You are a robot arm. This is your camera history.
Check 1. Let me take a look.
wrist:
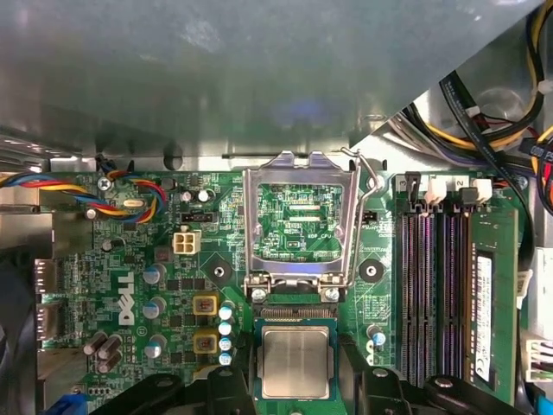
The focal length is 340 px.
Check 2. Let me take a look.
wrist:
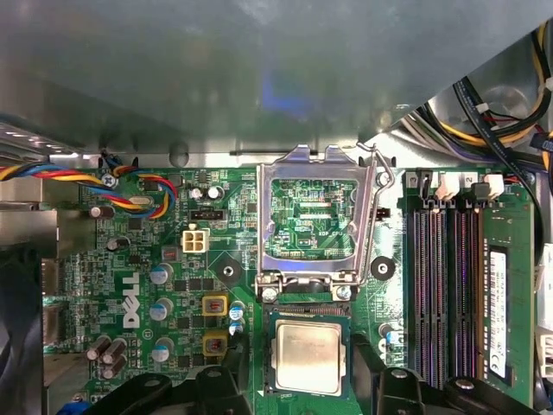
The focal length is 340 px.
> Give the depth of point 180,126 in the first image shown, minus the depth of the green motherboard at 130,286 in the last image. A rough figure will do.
-5 cm
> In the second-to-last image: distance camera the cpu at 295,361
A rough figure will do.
15 cm
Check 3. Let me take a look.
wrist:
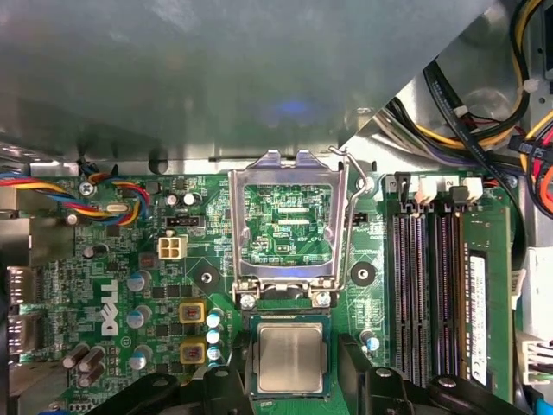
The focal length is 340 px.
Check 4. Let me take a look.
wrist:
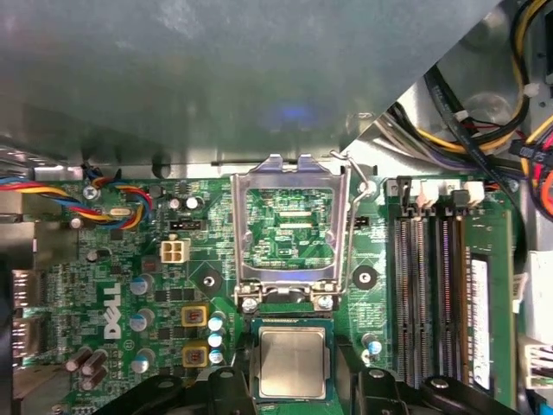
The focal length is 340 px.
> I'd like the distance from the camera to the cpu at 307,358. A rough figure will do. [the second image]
15 cm
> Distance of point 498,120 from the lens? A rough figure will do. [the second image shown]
17 cm
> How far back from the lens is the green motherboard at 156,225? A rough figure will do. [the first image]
17 cm
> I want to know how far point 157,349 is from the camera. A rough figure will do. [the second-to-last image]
16 cm
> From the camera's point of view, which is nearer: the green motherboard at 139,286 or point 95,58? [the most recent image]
point 95,58
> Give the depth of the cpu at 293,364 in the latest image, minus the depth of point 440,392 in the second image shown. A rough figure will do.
5 cm
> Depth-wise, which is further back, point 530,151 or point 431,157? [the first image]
point 431,157
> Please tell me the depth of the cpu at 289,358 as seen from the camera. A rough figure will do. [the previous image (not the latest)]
16 cm
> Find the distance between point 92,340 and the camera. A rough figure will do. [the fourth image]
16 cm
